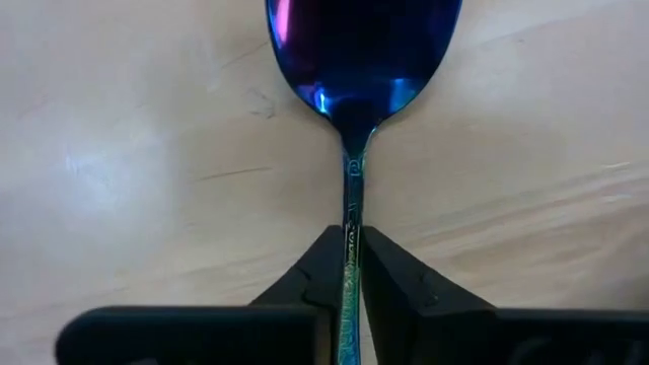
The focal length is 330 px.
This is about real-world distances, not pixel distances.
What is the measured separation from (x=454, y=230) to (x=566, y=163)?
4.1cm

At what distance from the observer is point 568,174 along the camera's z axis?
0.353 feet

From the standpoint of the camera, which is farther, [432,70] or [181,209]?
[181,209]

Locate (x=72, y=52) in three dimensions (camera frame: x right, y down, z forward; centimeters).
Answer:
(-7.9, -4.1, 10.0)

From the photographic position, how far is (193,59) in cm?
9.9

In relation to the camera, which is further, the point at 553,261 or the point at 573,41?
the point at 553,261

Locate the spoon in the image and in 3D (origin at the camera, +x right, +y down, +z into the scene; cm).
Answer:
[357, 91], at (0.9, -2.7, 9.5)

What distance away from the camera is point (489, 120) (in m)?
0.102

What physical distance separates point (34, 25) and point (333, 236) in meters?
0.109

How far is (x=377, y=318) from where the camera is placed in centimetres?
8.0

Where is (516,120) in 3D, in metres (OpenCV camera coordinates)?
(0.059, -0.020, 0.102)

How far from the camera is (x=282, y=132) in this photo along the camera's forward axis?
107 millimetres

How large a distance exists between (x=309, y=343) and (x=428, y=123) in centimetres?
8.3

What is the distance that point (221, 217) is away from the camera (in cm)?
12.1

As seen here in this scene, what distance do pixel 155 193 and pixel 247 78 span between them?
0.055 m

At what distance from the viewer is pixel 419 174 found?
11.0cm

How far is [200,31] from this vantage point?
0.315 feet
